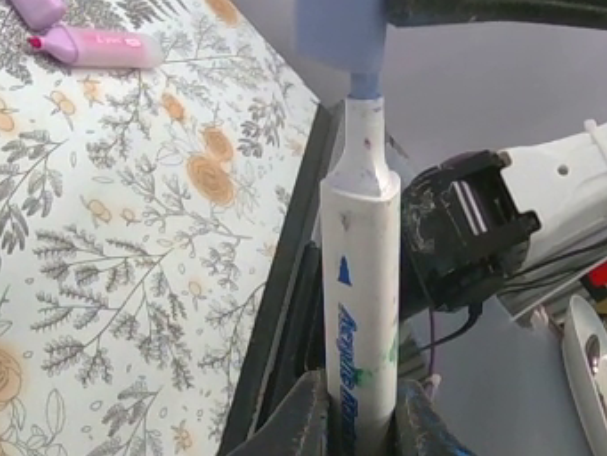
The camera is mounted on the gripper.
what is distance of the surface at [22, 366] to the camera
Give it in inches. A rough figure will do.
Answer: About 12 in from the camera.
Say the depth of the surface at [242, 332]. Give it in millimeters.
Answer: Roughly 418 mm from the viewpoint.
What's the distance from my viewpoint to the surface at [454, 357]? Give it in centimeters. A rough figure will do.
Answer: Somewhere near 62 cm.
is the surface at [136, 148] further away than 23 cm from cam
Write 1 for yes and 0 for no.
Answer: 1
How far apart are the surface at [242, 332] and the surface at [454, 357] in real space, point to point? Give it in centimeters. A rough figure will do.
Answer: roughly 27 cm
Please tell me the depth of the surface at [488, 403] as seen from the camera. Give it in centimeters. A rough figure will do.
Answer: Looks like 62 cm.
